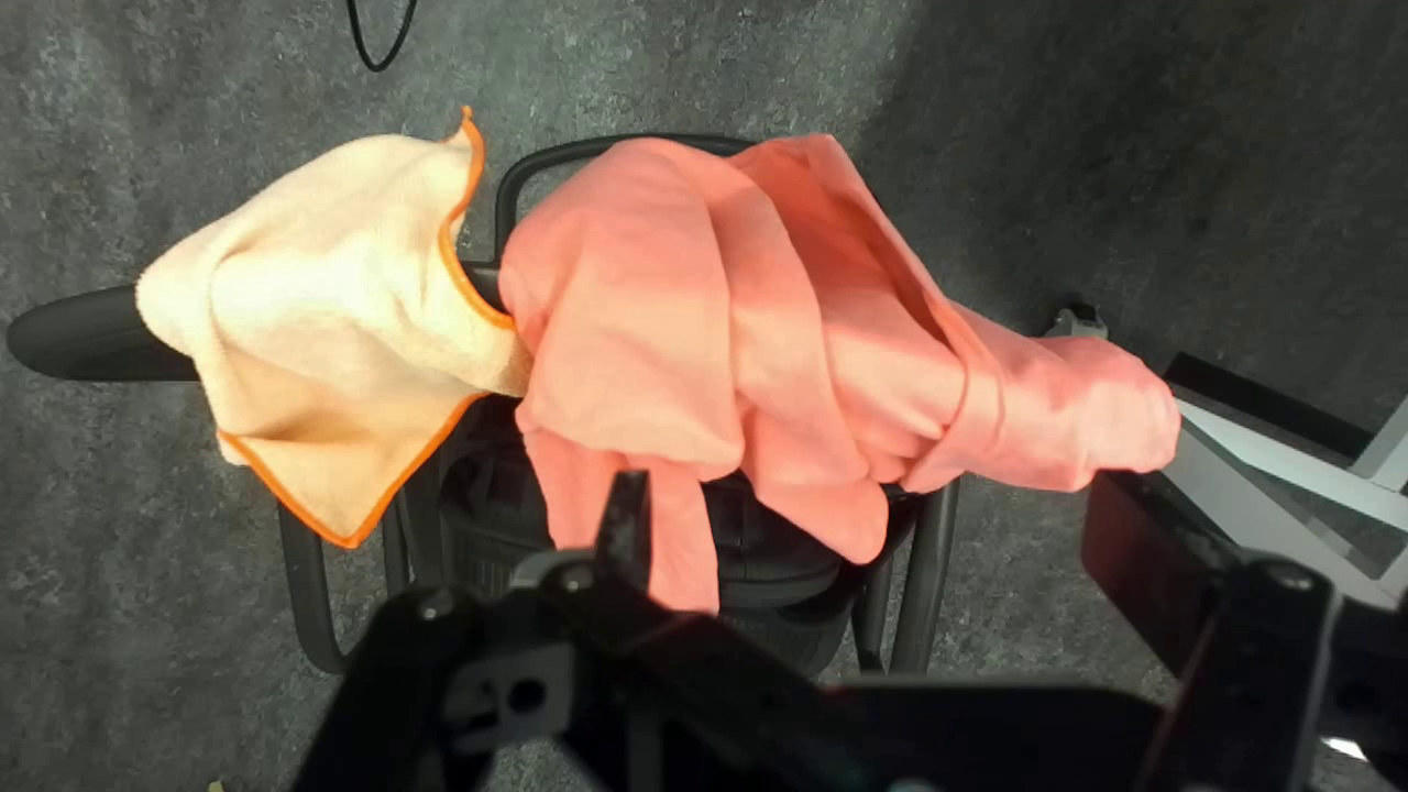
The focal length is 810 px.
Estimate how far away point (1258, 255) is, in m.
1.185
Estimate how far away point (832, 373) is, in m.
0.318
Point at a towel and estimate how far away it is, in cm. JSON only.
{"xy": [750, 339], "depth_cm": 30.3}
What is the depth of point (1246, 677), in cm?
8.8
